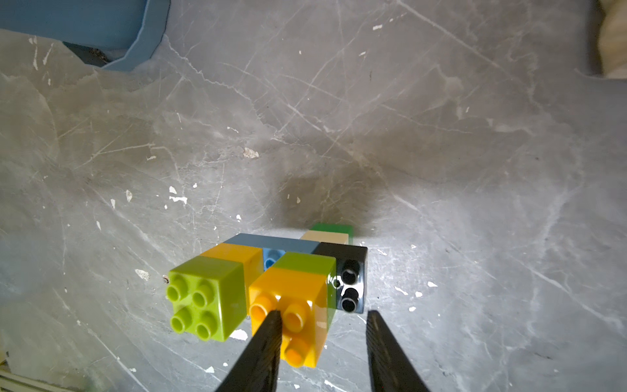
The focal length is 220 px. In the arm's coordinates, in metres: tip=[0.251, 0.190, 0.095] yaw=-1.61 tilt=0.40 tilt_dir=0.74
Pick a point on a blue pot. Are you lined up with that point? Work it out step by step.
Blue pot: pixel (84, 26)
Where the gripper would land: (322, 321)
Error right in the image ~ -0.200 m
Error up in the image ~ 0.151 m
Image right, in the arm's axes = (cos(yaw), sin(yaw)) = (cos(-1.61), sin(-1.61)) = (-0.039, -0.999)
Image up, in the arm's axes = (-sin(yaw), cos(yaw)) = (0.999, -0.039)
Move = error right * image right + error up * image up = -0.200 * (-0.039, -0.999) + 0.151 * (0.999, -0.039) = (0.159, 0.194) m
New position = tip + move = (0.251, 0.190) + (0.159, 0.194) = (0.410, 0.384) m
Length of the move = sqrt(0.159**2 + 0.194**2) = 0.251 m
Lined up (within 0.02 m)? 0.251 >= 0.02, so no
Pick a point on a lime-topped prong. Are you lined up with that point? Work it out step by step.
Lime-topped prong: pixel (206, 298)
Where the gripper would land: (322, 321)
Error right in the image ~ -0.054 m
Error up in the image ~ 0.005 m
Image right, in the arm's axes = (cos(yaw), sin(yaw)) = (cos(-1.61), sin(-1.61)) = (-0.039, -0.999)
Image up, in the arm's axes = (-sin(yaw), cos(yaw)) = (0.999, -0.039)
Move = error right * image right + error up * image up = -0.054 * (-0.039, -0.999) + 0.005 * (0.999, -0.039) = (0.007, 0.054) m
New position = tip + move = (0.251, 0.190) + (0.007, 0.054) = (0.258, 0.244) m
Length of the move = sqrt(0.007**2 + 0.054**2) = 0.054 m
Lined up (within 0.02 m)? 0.054 >= 0.02, so no
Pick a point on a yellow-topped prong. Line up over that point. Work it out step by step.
Yellow-topped prong: pixel (287, 298)
Where the gripper would land: (322, 321)
Error right in the image ~ -0.013 m
Error up in the image ~ 0.012 m
Image right, in the arm's axes = (cos(yaw), sin(yaw)) = (cos(-1.61), sin(-1.61)) = (-0.039, -0.999)
Image up, in the arm's axes = (-sin(yaw), cos(yaw)) = (0.999, -0.039)
Move = error right * image right + error up * image up = -0.013 * (-0.039, -0.999) + 0.012 * (0.999, -0.039) = (0.012, 0.013) m
New position = tip + move = (0.251, 0.190) + (0.012, 0.013) = (0.263, 0.203) m
Length of the move = sqrt(0.012**2 + 0.013**2) = 0.018 m
Already lined up (within 0.02 m)? 0.018 < 0.02, so yes
